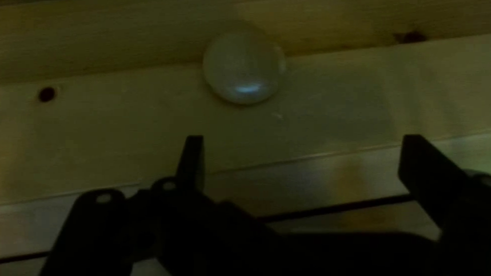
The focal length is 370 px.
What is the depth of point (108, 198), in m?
0.106
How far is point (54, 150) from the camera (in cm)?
18.8
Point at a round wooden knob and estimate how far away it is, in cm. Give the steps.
Pixel: (243, 67)
Edges: (203, 75), (285, 59)
Size in the image = √((285 - 203)² + (75 - 59)²) = 84 px
True size ≈ 4.5 cm
Distance from the camera = focal length × true size / size in the image = 370 × 4.5 / 84 = 19.8 cm
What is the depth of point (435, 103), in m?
0.203
